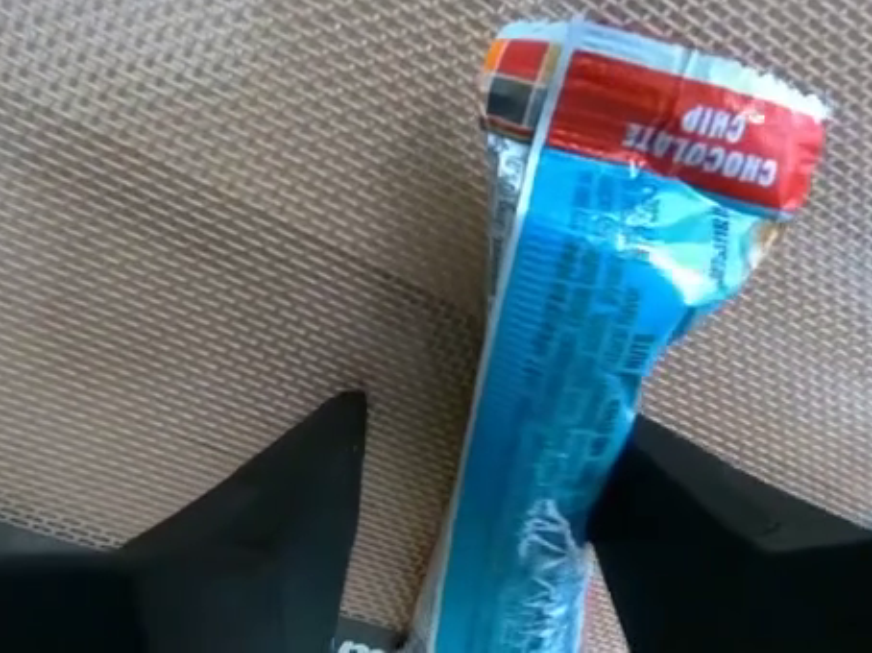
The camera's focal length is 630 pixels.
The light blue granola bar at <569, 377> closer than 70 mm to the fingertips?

Yes.

